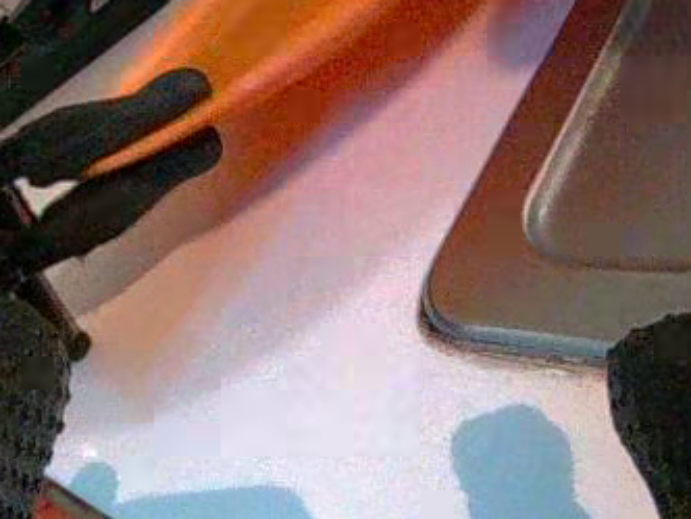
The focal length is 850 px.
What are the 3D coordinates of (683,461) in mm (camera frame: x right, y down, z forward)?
(35, 21, 87)

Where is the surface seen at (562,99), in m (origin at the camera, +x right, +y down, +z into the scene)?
(0.053, -0.039, 0.209)

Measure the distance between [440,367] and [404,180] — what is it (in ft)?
0.226

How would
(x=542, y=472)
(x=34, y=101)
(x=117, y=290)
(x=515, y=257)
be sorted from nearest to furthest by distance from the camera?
(x=542, y=472)
(x=515, y=257)
(x=117, y=290)
(x=34, y=101)

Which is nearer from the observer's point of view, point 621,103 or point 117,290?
point 621,103

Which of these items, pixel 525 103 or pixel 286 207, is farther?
pixel 286 207

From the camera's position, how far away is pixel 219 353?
24.2cm

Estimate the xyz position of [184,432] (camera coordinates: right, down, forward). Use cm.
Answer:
(-4.5, 4.8, 23.0)

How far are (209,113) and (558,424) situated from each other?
137 mm

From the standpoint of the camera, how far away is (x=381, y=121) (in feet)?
0.861

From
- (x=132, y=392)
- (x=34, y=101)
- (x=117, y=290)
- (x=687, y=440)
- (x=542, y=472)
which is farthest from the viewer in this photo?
(x=34, y=101)

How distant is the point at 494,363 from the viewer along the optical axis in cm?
17.5

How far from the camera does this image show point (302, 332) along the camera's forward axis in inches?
8.73

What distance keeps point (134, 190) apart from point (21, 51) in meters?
0.386

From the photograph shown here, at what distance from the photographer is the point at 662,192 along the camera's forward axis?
0.173m

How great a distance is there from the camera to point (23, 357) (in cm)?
8.5

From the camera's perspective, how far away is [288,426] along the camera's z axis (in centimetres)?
20.4

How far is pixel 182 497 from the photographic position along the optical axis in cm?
21.4

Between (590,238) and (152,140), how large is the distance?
0.127 meters

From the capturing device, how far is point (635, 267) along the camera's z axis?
16.5 cm

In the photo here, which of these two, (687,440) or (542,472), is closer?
(687,440)

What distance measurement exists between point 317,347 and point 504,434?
0.065 metres

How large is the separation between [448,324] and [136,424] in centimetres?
11.1
